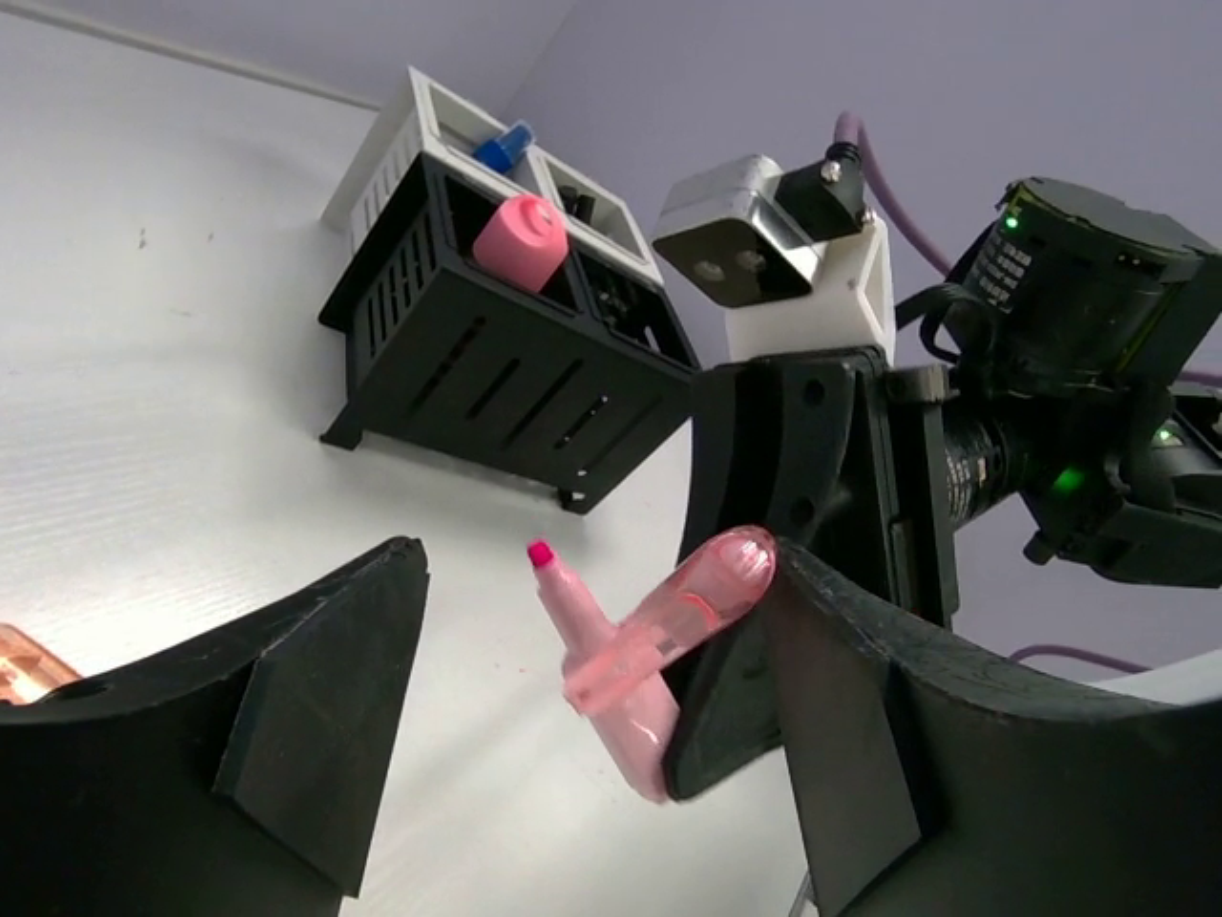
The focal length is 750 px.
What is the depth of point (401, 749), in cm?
32.2
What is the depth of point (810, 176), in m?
0.20
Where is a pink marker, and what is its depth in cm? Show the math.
Position in the image: (718, 583)
Edges: (649, 597), (695, 645)
Apparent size = √((695 - 649)² + (645 - 597)²) = 66 px
True size ≈ 1.6 cm
Depth = focal length × true size / apparent size = 750 × 1.6 / 66 = 18.2 cm
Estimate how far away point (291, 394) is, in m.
0.41
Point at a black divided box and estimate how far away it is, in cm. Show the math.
Position in the image: (558, 386)
Edges: (342, 279), (648, 456)
Apparent size = √((648 - 342)² + (456 - 279)²) = 354 px
True size ≈ 21.4 cm
Depth = focal length × true size / apparent size = 750 × 21.4 / 354 = 45.3 cm
